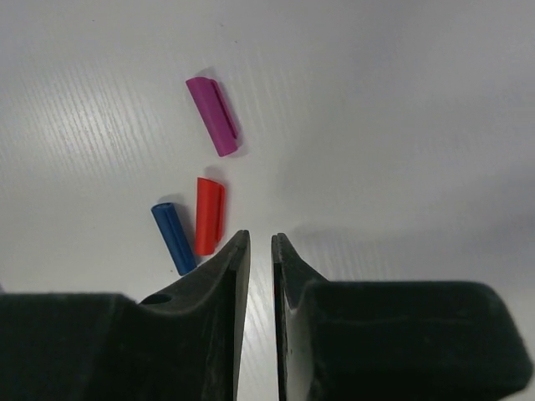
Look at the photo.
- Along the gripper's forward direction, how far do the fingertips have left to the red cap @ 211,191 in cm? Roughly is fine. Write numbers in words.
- Three centimetres
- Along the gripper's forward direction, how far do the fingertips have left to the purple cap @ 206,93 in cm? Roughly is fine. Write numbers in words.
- Six centimetres
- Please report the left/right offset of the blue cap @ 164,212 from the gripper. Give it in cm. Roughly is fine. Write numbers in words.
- Left: six centimetres
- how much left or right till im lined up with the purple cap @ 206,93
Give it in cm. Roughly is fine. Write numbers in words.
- Left: three centimetres
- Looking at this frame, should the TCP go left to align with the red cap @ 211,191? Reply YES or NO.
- YES
